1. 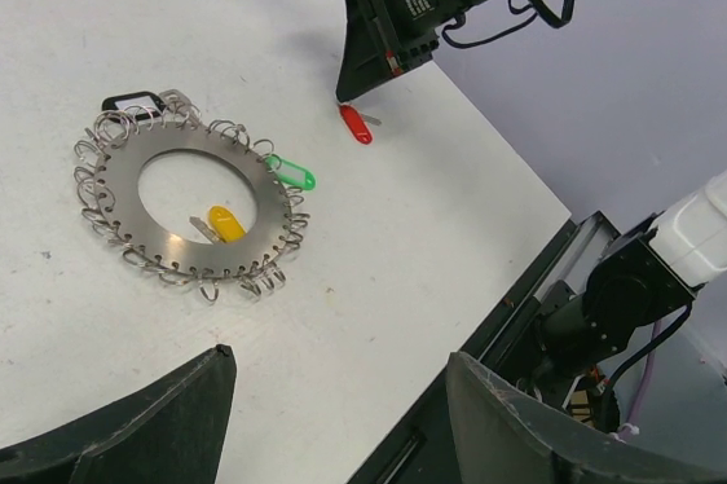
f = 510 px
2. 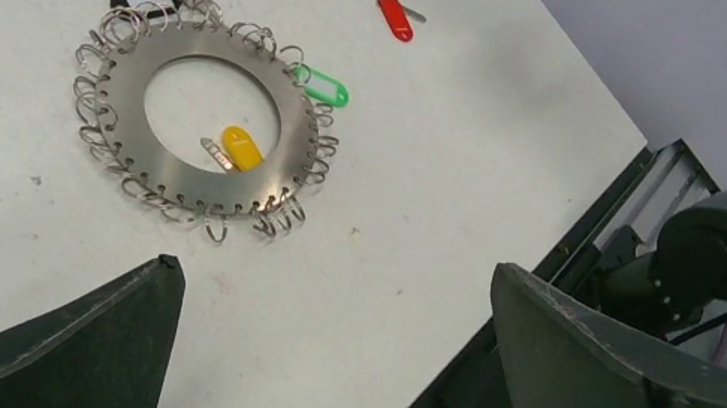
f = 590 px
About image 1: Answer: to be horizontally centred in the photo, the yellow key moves right.
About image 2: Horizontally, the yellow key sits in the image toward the left.
